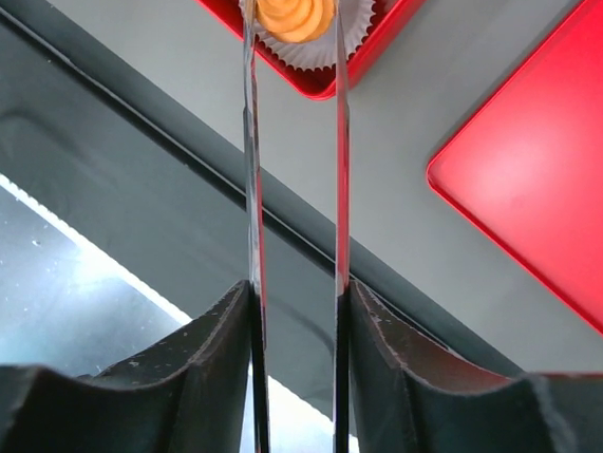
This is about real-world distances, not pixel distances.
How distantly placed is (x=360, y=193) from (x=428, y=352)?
20.4 cm

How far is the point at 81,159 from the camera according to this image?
0.332 m

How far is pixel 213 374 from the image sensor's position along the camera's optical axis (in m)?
0.078

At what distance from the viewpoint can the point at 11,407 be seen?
0.104 feet

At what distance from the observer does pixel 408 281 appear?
29.5cm

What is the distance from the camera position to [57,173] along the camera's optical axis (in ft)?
1.125

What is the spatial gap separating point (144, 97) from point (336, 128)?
14.6cm

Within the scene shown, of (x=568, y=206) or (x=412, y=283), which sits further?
(x=412, y=283)

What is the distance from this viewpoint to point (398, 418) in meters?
0.066

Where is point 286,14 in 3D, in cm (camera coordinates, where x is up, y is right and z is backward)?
(8.2, -0.6, -16.0)

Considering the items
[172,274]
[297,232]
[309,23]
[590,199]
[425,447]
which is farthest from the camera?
[172,274]

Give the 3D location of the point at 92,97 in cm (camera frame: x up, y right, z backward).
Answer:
(9.7, -15.7, -31.3)

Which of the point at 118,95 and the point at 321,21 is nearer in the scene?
the point at 321,21

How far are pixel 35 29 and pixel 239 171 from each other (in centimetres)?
18.8

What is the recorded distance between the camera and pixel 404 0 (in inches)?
7.09

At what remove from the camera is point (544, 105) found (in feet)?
0.751

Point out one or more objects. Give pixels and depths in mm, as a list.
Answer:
- paper cup [358,14]: 211 mm
- orange swirl cookie [295,3]: 159 mm

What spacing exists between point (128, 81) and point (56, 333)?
26.7 centimetres
